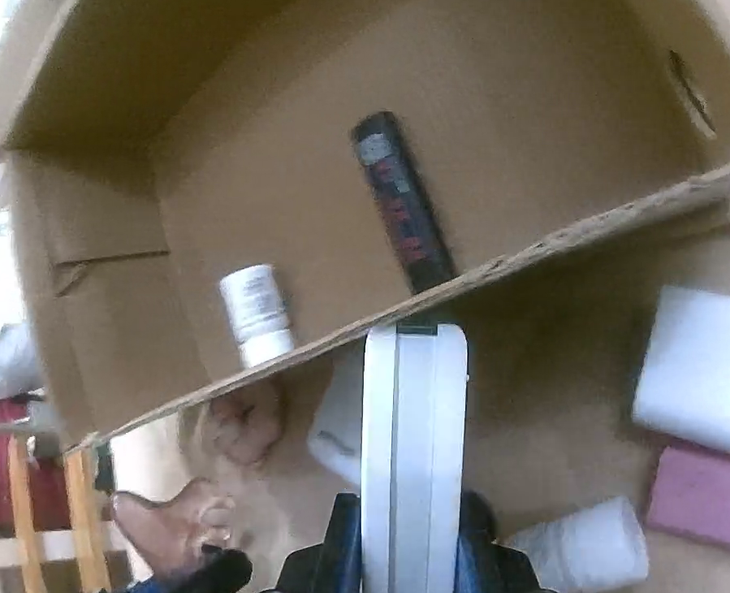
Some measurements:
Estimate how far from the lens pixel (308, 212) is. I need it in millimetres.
Approximately 226 mm.
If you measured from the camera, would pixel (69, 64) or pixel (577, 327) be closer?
Pixel (577, 327).
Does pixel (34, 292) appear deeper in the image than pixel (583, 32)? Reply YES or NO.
YES.
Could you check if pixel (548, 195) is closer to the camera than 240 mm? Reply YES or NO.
YES.
